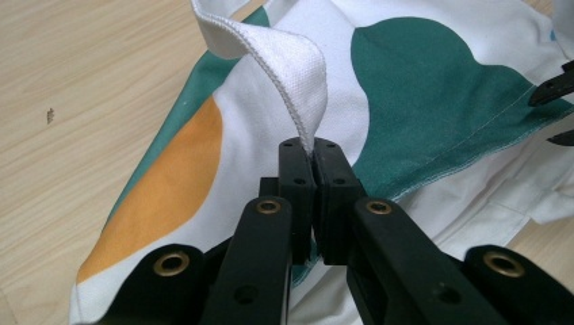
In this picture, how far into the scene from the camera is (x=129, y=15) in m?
0.303

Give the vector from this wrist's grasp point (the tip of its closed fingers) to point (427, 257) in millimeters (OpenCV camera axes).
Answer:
(19, 12, -55)

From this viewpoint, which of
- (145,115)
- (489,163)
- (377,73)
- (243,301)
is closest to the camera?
(243,301)

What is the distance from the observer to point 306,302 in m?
0.167

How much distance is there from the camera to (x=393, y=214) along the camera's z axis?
0.240 ft

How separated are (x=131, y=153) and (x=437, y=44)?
24.6cm

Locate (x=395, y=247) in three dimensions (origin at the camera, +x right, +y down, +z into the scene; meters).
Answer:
(0.023, 0.018, 0.062)

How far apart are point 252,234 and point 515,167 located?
225 mm

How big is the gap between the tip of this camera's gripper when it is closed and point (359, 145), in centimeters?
6.9

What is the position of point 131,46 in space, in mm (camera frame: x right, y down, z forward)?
(-151, -113, 285)

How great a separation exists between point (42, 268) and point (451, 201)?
0.281 metres

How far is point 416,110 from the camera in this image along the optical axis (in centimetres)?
18.5

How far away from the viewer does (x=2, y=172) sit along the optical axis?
22.7cm

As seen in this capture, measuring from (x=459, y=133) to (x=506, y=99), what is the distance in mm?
50

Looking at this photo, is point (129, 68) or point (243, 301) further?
point (129, 68)

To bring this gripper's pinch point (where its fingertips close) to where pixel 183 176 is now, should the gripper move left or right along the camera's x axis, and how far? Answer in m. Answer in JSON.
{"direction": "left", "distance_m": 0.071}

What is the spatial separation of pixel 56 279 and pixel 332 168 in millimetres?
212

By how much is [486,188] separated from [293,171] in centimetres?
17.9

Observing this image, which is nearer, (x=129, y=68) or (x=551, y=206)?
(x=551, y=206)

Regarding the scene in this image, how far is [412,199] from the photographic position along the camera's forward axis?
0.193 m

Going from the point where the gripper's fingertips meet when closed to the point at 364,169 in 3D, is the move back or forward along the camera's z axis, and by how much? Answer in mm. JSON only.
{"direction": "forward", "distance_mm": 54}

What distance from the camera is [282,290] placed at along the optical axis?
52 millimetres

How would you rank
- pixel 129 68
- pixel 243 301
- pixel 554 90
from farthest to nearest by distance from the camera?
pixel 129 68 > pixel 554 90 > pixel 243 301

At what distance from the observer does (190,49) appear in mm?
286

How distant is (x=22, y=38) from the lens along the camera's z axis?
28.6 cm

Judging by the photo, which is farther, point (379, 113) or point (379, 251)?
point (379, 113)

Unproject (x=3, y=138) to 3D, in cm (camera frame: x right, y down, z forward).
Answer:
(-23.2, -2.0, 23.9)
